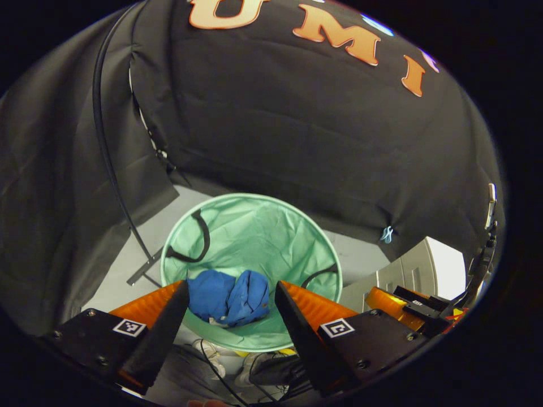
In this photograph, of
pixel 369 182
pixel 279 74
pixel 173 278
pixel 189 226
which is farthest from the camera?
pixel 369 182

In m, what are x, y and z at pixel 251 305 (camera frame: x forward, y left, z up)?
(0.500, 0.048, -0.376)

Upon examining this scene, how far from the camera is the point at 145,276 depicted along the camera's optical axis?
0.535 m

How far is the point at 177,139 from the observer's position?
826 millimetres

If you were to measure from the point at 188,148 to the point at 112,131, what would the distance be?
432 millimetres

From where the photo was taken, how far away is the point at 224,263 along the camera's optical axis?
62.3 centimetres

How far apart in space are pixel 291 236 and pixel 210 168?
688 mm

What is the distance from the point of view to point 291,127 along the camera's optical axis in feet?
2.461

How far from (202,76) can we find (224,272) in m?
0.931

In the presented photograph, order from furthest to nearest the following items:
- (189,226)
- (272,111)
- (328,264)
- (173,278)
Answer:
1. (272,111)
2. (328,264)
3. (189,226)
4. (173,278)

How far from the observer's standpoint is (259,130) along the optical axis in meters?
0.771

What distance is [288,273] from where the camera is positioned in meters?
0.542

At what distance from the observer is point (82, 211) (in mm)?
429

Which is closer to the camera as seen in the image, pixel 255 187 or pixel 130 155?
pixel 130 155

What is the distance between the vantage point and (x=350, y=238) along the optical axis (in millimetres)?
1296

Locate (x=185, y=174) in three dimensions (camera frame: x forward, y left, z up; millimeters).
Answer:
(1027, 529, 212)

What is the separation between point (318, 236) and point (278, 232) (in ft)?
0.432

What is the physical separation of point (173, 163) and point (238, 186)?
17.38 inches

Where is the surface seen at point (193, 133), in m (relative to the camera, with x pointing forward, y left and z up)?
(0.792, 0.377, 0.413)

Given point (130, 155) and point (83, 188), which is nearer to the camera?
point (83, 188)

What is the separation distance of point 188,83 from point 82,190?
70.2 cm

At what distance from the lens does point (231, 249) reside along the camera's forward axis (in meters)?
0.565
